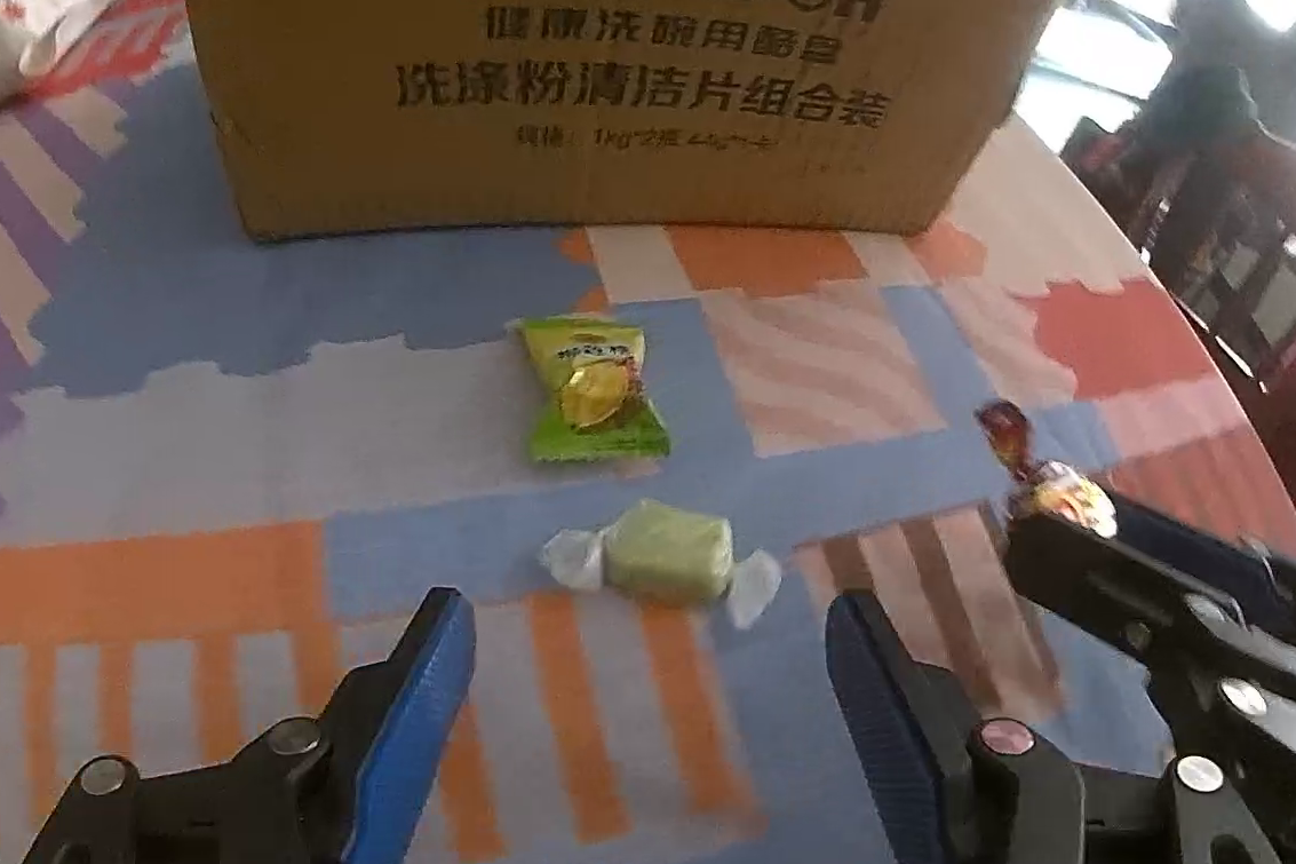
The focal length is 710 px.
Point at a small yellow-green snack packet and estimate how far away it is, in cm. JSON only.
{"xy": [669, 554], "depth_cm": 14.5}
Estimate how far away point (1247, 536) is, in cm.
18.9
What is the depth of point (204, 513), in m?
0.139
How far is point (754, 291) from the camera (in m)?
0.207
